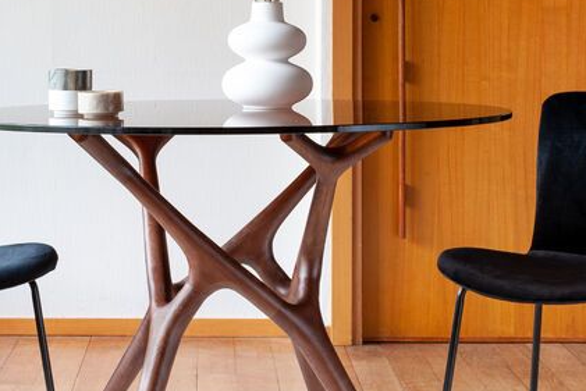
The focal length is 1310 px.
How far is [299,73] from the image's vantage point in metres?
2.75

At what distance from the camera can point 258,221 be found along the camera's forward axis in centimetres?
274

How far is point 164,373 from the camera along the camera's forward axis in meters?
2.42

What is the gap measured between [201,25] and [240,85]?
158 centimetres

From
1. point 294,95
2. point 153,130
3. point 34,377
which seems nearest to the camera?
point 153,130

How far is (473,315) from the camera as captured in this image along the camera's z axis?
4331 millimetres

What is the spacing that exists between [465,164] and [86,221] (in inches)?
49.1

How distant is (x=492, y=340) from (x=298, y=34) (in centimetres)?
190

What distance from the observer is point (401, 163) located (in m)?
4.25

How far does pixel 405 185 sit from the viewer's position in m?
4.27

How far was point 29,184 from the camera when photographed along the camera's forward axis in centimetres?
426

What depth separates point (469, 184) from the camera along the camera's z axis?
429 centimetres

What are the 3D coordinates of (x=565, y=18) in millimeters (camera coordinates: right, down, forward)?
(877, -569, 4260)

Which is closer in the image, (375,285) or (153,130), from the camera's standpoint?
(153,130)

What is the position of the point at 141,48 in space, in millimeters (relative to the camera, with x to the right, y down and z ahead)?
(-493, -479, 4248)

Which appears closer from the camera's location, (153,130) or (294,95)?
(153,130)

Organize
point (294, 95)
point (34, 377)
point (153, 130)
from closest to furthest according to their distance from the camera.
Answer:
1. point (153, 130)
2. point (294, 95)
3. point (34, 377)

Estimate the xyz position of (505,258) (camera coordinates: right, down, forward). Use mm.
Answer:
(456, 134, 2838)

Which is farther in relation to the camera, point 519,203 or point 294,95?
point 519,203

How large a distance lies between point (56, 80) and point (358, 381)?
1537 millimetres

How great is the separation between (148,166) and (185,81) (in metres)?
1.66

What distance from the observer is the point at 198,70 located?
4256 millimetres

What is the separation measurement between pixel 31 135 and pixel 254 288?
6.51 feet
